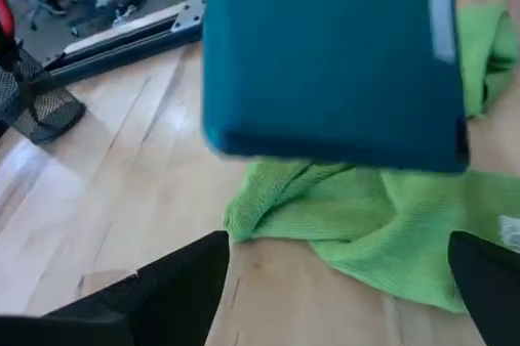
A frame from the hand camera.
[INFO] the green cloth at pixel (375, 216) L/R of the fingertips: Right
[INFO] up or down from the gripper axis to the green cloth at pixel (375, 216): Down
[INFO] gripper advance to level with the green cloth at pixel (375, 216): 8 centimetres
